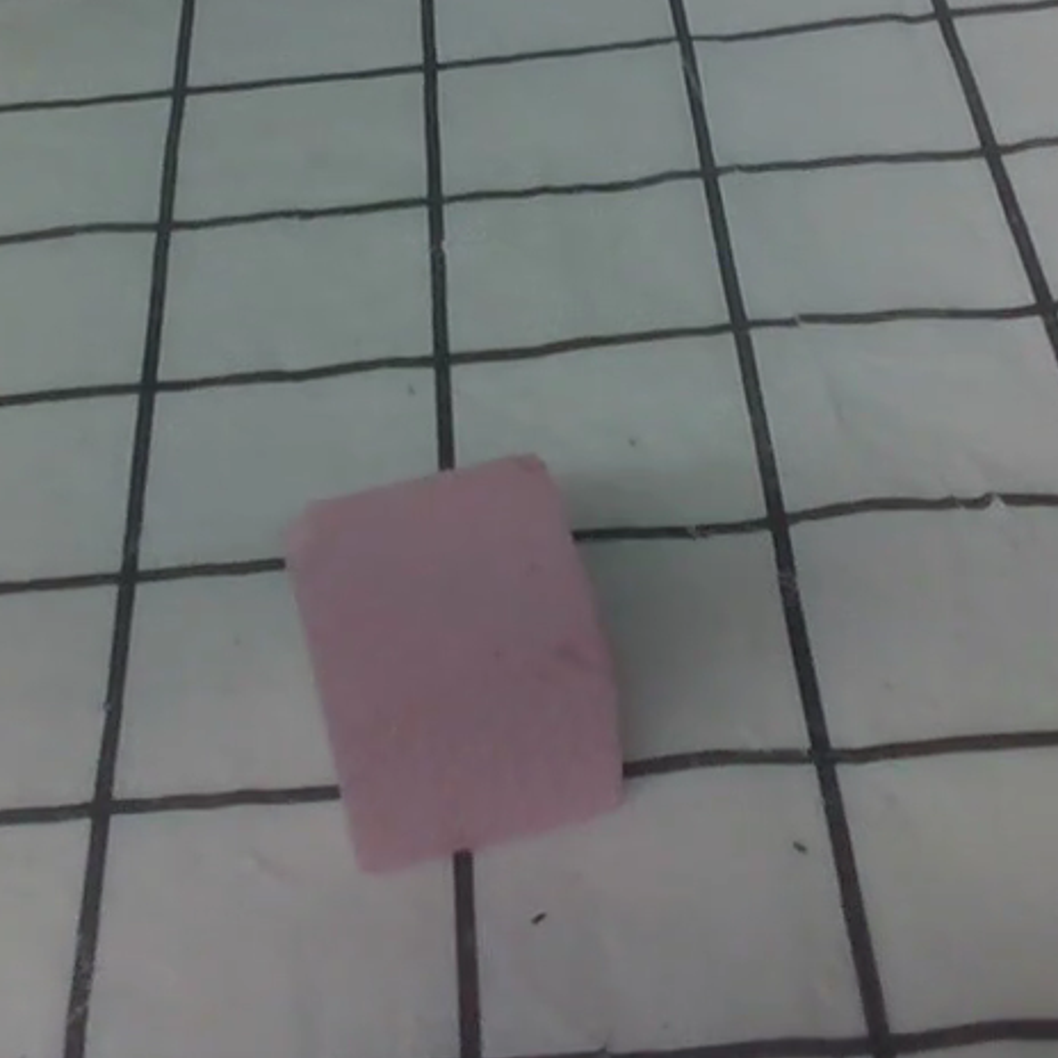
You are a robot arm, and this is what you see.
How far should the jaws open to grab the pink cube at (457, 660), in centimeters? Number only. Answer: 3.5
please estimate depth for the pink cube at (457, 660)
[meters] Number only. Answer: 0.245
